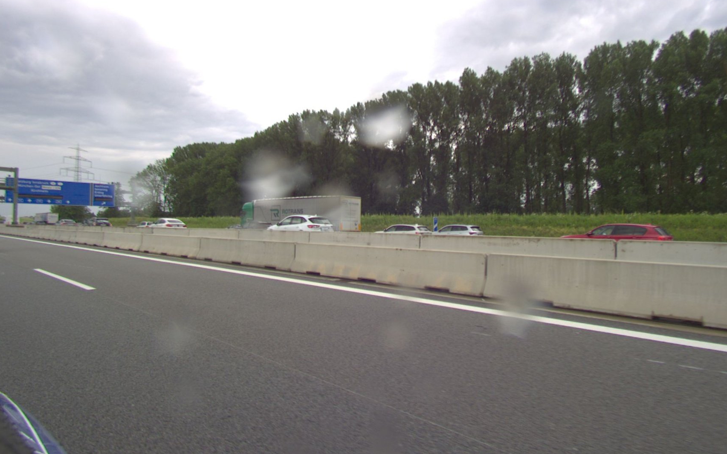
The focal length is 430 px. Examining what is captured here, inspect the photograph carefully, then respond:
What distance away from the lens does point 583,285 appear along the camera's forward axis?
6934mm

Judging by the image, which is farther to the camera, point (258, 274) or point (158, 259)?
point (158, 259)

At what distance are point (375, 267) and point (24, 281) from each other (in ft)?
28.6

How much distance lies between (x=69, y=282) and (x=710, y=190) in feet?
329

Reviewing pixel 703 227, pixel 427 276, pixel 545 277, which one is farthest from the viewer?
pixel 703 227

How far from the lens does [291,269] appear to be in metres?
12.1

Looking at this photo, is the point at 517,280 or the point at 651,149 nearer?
the point at 517,280

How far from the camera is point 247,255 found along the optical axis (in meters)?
14.0

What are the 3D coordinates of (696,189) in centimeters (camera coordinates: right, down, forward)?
(6114, -671, 7747)

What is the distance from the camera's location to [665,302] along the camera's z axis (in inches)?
241

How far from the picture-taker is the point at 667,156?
3114 inches

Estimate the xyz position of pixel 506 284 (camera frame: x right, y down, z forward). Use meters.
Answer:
(2.62, 1.02, 7.83)

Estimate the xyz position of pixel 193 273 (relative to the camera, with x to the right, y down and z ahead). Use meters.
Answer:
(-4.85, 1.27, 12.21)

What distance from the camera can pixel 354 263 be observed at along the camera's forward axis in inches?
418

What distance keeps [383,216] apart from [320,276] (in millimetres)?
53161

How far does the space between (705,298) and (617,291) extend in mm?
1058

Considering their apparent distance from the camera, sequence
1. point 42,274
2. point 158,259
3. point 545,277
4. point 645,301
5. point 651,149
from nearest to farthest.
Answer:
point 645,301
point 545,277
point 42,274
point 158,259
point 651,149

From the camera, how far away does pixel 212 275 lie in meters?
11.3

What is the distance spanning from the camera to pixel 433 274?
8.94 meters

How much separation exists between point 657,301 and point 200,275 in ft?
33.4

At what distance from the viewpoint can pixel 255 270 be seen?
12781 mm

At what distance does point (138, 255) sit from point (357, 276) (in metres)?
12.8

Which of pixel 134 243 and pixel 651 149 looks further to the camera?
pixel 651 149
